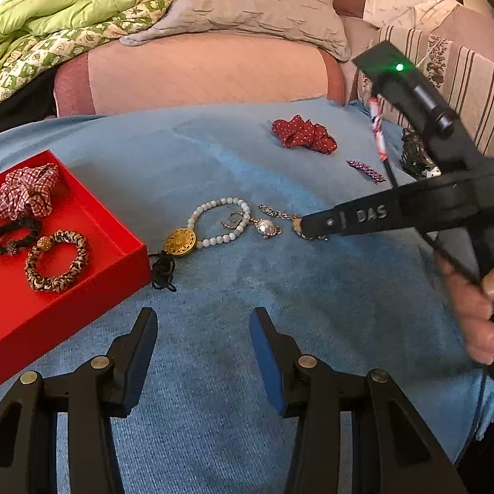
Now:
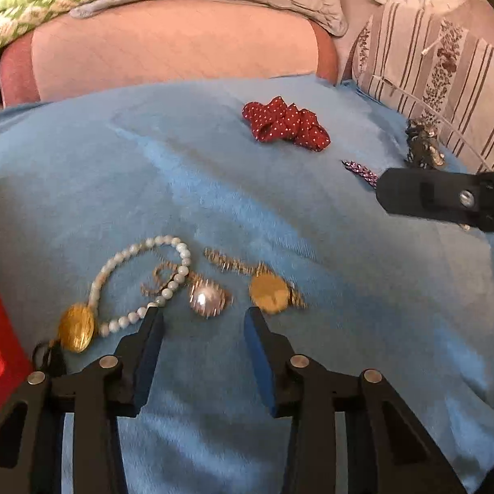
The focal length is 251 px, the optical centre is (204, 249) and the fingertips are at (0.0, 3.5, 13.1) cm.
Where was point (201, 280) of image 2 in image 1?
[259, 221]
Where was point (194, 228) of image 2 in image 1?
[250, 194]
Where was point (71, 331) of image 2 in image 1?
[178, 243]
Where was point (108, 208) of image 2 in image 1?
[189, 181]
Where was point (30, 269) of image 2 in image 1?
[134, 214]
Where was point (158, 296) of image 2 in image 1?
[234, 229]
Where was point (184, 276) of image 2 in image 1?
[248, 219]
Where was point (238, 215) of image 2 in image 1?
[278, 188]
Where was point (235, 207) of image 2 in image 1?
[276, 184]
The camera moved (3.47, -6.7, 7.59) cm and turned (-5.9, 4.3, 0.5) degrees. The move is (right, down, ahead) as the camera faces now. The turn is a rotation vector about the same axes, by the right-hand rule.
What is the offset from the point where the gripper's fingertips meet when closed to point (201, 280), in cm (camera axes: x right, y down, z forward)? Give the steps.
In image 1: (259, 221)
Lens distortion: small
With the camera's turn undone = (259, 221) rotated by (5.9, -4.3, -0.5) degrees = (240, 195)
Disparity in y = 195 - 280 = -85 px
Pixels from centre = 195 - 249 = -54 px
Depth = (focal length × move down - pixels from centre × move ahead) / disparity = (251 × (-6.7) - (-54) × 7.59) / (-85) = (-1681.7 - (-409.86)) / (-85) = -1271.84 / (-85) = 15.0 cm
Right of the camera = (x - centre x) × depth / focal length = (201 - 204) × 15.0 / 251 = -0.2 cm
Down from the camera = (y - centre y) × depth / focal length = (280 - 249) × 15.0 / 251 = 1.9 cm
Offset = (right, down, depth) - fingertips = (-0.2, 1.9, 15.0) - (0.0, 3.5, 13.1) = (-0.2, -1.6, 1.9) cm
Between the fingers? no
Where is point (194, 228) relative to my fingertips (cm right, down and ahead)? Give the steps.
In image 1: (250, 194)
Lens distortion: small
With the camera's turn undone = (250, 194) rotated by (5.9, -4.3, -0.5) degrees = (231, 167)
Disparity in y = 167 - 228 = -61 px
Pixels from centre = 167 - 249 = -82 px
Depth = (focal length × move down - pixels from centre × move ahead) / disparity = (251 × (-6.7) - (-82) × 7.59) / (-61) = (-1681.7 - (-622.38)) / (-61) = -1059.32 / (-61) = 17.4 cm
Right of the camera = (x - centre x) × depth / focal length = (194 - 204) × 17.4 / 251 = -0.7 cm
Down from the camera = (y - centre y) × depth / focal length = (228 - 249) × 17.4 / 251 = -1.5 cm
Offset = (right, down, depth) - fingertips = (-0.7, -1.5, 17.4) - (0.0, 3.5, 13.1) = (-0.7, -5.0, 4.3) cm
Between the fingers? no
